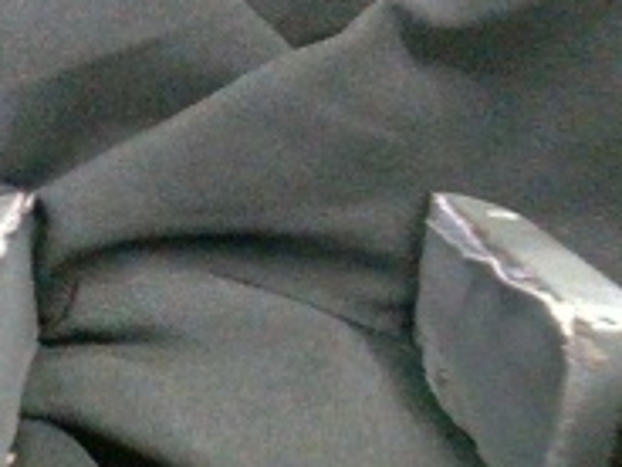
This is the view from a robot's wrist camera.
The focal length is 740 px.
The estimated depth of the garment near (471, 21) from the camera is 102 millimeters.
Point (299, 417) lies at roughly 98 millimeters from the camera.
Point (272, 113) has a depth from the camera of 103 millimeters.
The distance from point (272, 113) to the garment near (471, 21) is 29 millimeters.
